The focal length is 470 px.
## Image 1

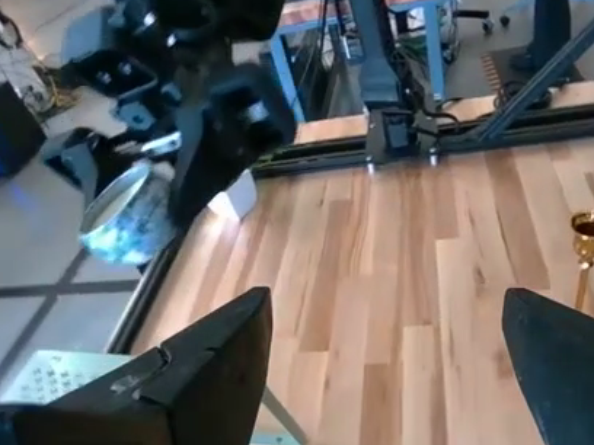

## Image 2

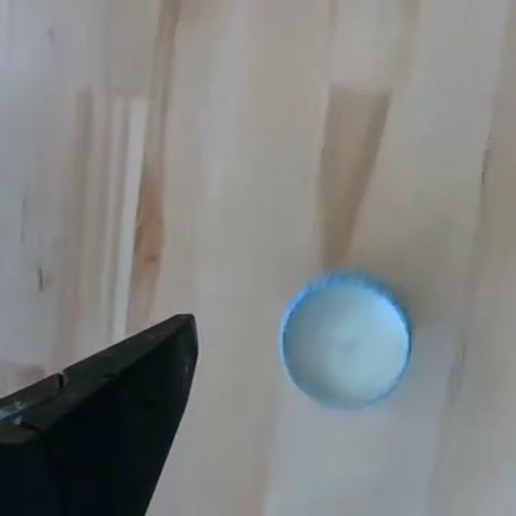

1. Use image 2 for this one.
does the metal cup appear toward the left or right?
right
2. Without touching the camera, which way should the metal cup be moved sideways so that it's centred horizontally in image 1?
right
